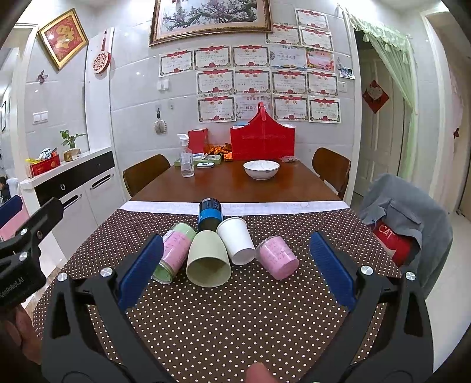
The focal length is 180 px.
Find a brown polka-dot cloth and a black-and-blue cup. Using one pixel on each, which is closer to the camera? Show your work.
Brown polka-dot cloth: at (235, 309), depth ≈ 24.9 cm
Black-and-blue cup: at (210, 213), depth ≈ 43.4 cm
Depths: 24.9 < 43.4
Closer to the camera: brown polka-dot cloth
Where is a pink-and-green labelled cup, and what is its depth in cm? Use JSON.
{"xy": [174, 250], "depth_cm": 31.3}
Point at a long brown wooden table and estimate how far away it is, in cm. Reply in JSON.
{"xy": [235, 185], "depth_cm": 75.6}
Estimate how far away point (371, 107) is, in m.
1.635
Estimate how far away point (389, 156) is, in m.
1.536
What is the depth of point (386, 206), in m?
0.528
